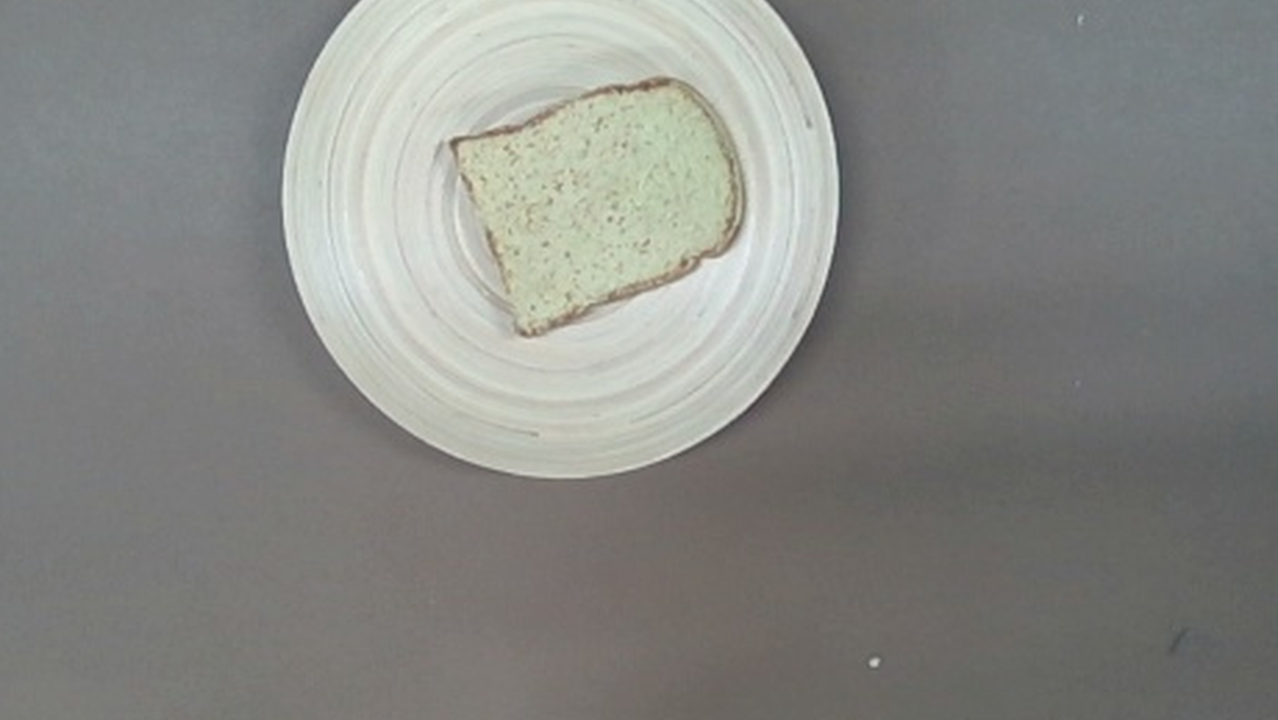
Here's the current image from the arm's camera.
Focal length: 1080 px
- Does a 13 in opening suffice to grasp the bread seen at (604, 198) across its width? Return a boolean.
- true
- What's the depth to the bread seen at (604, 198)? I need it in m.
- 0.591 m or so.
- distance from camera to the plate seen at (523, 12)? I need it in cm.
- Looks like 58.0 cm.
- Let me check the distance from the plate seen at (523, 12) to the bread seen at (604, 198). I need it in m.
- It's about 0.109 m.
